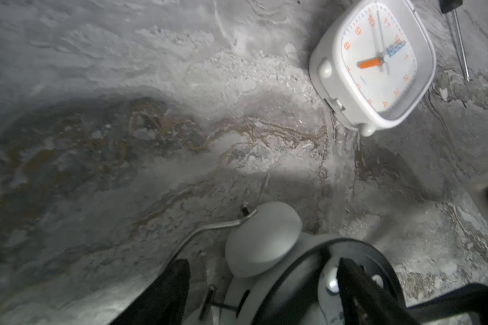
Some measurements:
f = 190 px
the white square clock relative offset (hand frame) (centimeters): 8.8 to the right, 9.1 up and 11.4 forward
